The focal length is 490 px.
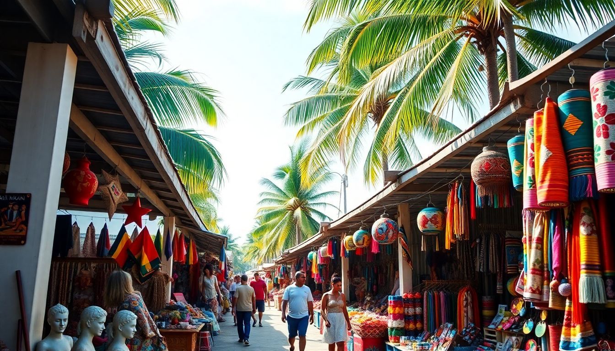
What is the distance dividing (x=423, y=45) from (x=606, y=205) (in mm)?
7386

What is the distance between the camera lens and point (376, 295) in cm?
1440

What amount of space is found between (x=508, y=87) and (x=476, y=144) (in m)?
1.35

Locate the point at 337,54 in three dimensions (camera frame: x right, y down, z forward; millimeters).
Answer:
(917, -3774, 15273)

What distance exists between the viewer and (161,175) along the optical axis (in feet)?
23.5

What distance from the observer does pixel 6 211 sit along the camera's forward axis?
11.6 feet

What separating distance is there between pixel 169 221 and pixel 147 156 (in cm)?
431

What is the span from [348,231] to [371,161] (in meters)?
2.08

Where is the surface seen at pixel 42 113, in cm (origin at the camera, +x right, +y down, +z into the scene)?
(-198, -46, 367)

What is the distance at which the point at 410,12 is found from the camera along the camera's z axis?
9.49 metres

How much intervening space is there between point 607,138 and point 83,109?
4.62 meters

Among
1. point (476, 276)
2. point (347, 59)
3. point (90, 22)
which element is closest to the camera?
point (90, 22)

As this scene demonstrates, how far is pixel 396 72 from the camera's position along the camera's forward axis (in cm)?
1048

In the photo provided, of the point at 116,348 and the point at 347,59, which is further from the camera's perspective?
the point at 347,59

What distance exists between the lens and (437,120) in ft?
30.7

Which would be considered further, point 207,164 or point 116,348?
point 207,164

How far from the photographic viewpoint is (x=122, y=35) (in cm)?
1159

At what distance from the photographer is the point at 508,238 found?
7098mm

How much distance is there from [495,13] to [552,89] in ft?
15.6

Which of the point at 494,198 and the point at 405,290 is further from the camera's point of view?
the point at 405,290

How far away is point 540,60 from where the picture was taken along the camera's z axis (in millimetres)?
11734

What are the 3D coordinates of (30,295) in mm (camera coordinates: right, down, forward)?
(-1927, 840, 3426)

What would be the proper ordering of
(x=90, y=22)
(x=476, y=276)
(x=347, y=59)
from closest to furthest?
(x=90, y=22)
(x=476, y=276)
(x=347, y=59)
